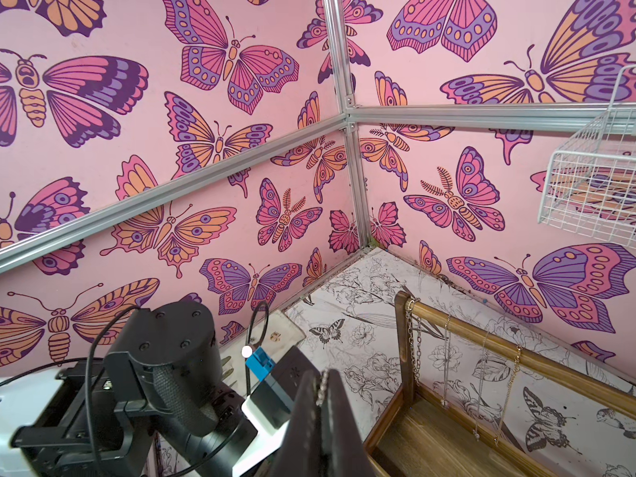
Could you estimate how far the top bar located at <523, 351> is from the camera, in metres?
about 0.278 metres
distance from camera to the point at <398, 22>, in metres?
about 0.529 metres
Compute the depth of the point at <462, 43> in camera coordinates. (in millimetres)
about 457 millimetres
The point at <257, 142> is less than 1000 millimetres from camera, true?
yes
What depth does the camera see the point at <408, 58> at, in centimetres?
about 54.5 centimetres
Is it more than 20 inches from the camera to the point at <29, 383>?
no
